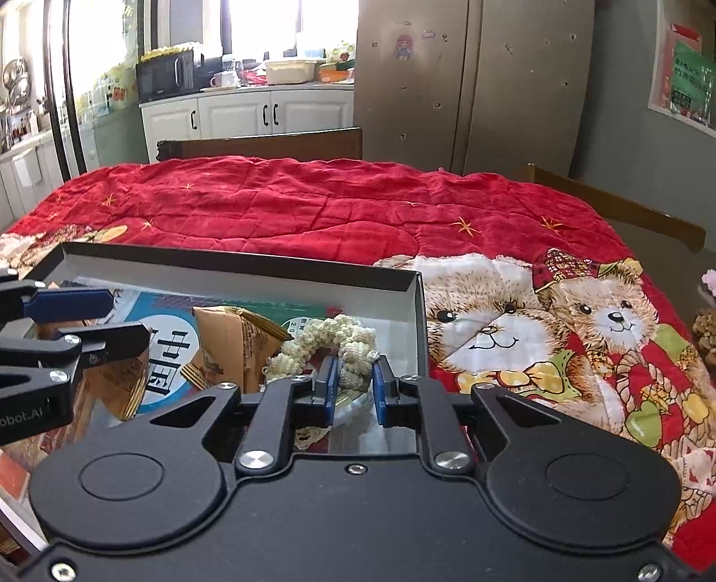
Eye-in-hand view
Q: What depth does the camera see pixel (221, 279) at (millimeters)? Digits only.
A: 218
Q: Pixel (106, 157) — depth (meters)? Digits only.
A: 1.515
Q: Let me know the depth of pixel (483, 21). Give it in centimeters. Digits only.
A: 85.5
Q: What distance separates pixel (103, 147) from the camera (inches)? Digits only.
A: 58.0
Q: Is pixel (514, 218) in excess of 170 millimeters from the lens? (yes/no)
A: Yes.
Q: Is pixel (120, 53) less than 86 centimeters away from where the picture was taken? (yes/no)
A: No.
